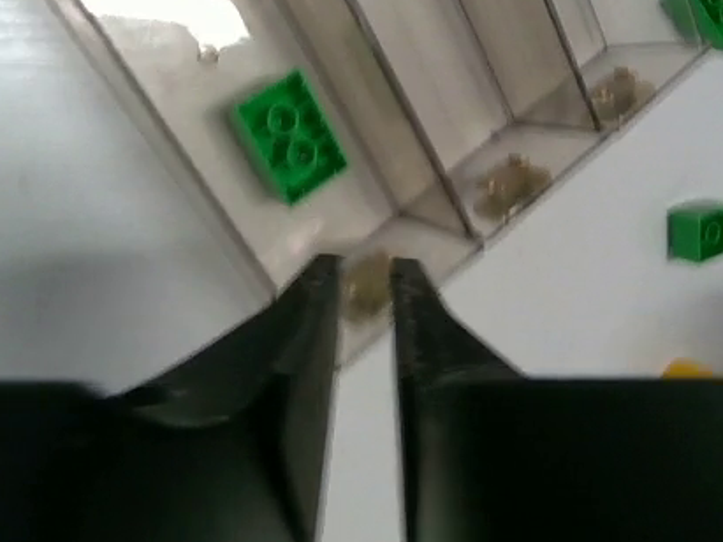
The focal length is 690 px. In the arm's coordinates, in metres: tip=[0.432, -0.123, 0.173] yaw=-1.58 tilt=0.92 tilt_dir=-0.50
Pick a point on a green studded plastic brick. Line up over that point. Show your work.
Green studded plastic brick: at (284, 131)
Where the gripper would land: (182, 200)
Gap right in the picture ≈ 0.035 m
Gap up in the picture ≈ 0.028 m
Picture right, in the arm's axes = (cos(yaw), sin(yaw)) = (cos(-1.58), sin(-1.58)) = (-0.009, -1.000)
Picture up, in the arm's axes = (-sin(yaw), cos(yaw)) = (1.000, -0.009)
Move = gap right · picture right + gap up · picture up = 0.035 · (-0.009, -1.000) + 0.028 · (1.000, -0.009) = (0.028, -0.035) m
New position = tip + move = (0.432, -0.123) + (0.028, -0.035) = (0.460, -0.158) m
Distance to move = √(0.028² + (-0.035)²) = 0.045 m
Already lined up (within 0.02 m)? 0.045 ≥ 0.02, so no
